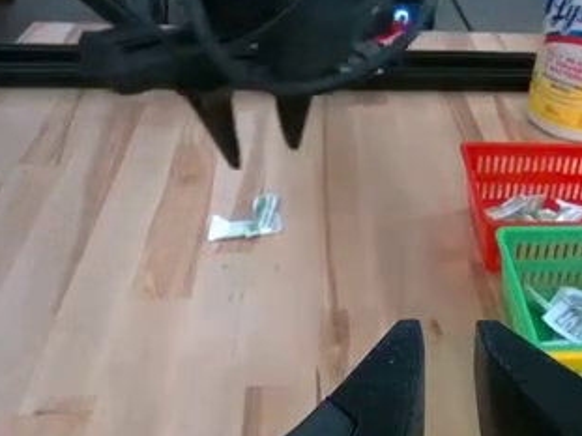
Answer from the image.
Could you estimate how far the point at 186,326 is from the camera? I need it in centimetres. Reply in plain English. In camera coordinates, the point at 186,326 has a depth of 43.0 cm.
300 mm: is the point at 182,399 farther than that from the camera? Yes
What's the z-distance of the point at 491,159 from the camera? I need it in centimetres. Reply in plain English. The range from the camera to the point at 491,159 is 50.2 cm.
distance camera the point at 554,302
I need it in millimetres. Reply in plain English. Seen from the camera, the point at 554,302 lies at a depth of 405 mm.
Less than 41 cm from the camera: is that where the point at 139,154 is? No
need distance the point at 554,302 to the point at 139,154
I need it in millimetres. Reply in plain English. The vector from the point at 554,302 to the point at 139,154 has a length of 399 mm.
